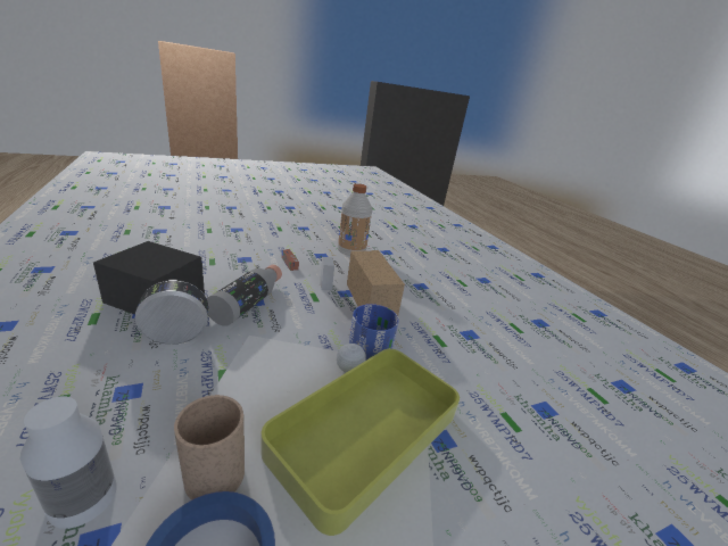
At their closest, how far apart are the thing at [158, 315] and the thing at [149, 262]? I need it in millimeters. 20
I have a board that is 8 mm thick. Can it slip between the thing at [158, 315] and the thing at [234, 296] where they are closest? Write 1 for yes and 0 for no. 1
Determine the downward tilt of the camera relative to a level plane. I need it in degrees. 27
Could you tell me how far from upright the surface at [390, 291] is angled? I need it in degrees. 0
